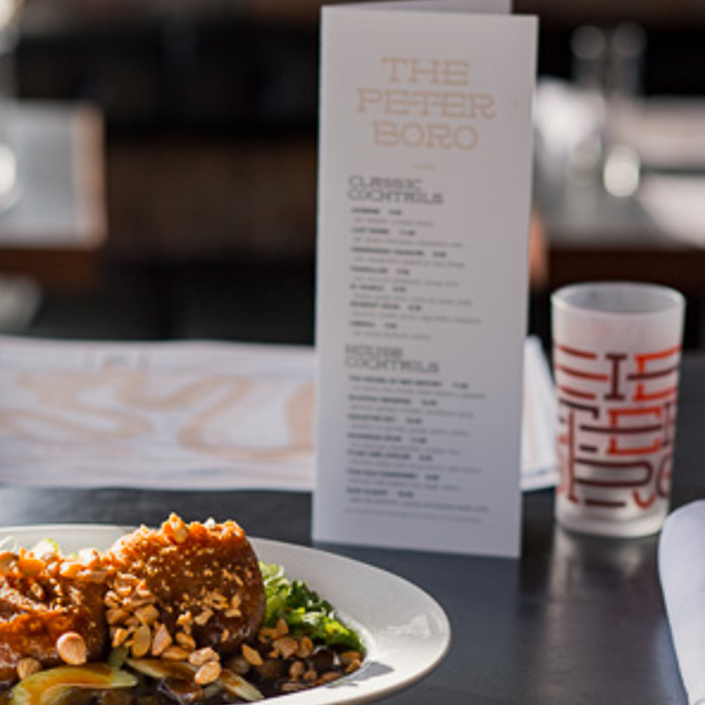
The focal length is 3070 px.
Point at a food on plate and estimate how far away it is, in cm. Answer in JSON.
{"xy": [98, 625], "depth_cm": 131.3}
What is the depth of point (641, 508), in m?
1.551
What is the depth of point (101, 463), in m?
1.660
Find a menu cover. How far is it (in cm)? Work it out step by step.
Position in the image: (425, 275)
Edges: (415, 546), (429, 3)
Span in pixels = sqrt((429 - 415)**2 + (546 - 3)**2) = 543 px
Physical span ~ 26.7 cm
Depth = focal length * physical span / span in pixels = 3070 * 26.7 / 543 = 151.0 cm
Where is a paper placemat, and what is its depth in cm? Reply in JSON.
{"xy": [156, 415], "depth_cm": 173.4}
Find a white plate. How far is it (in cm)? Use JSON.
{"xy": [334, 577], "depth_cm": 139.5}
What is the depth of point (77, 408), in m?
1.746
